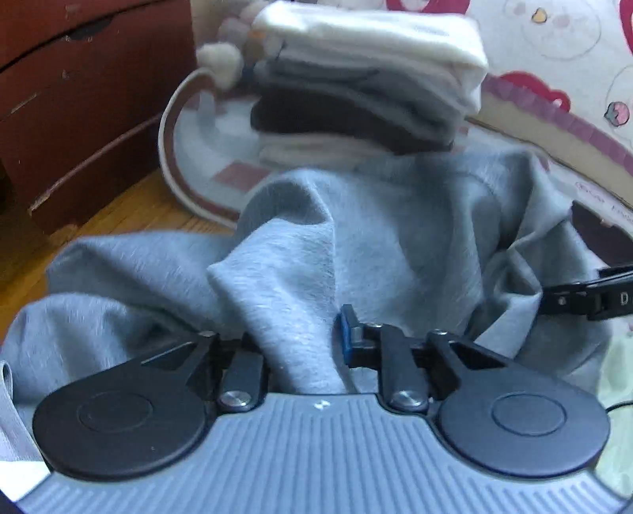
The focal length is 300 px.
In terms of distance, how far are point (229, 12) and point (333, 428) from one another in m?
0.779

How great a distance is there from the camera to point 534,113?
1.583 ft

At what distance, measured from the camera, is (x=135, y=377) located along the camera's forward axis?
0.203 ft

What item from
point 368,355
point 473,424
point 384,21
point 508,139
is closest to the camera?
point 473,424

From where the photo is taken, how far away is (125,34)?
27.2 centimetres

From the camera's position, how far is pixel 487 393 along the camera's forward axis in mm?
58

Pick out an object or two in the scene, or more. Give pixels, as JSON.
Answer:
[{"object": "red-brown wooden cabinet", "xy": [79, 99]}, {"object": "light grey fleece garment", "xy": [356, 222]}]

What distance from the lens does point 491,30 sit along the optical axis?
41.8 centimetres

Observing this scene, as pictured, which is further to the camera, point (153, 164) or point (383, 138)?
point (153, 164)

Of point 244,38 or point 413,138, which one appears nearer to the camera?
point 413,138

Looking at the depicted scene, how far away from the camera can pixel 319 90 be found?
1.082ft

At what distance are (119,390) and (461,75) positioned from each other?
1.167 feet

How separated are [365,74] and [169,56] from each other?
33.2cm

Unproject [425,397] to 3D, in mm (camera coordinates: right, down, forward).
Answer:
(25, 35, 61)

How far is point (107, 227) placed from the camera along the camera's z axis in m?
0.360

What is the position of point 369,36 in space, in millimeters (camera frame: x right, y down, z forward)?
(51, -223, 246)

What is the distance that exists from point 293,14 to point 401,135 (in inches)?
7.98

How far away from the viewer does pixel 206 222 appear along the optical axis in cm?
38.4
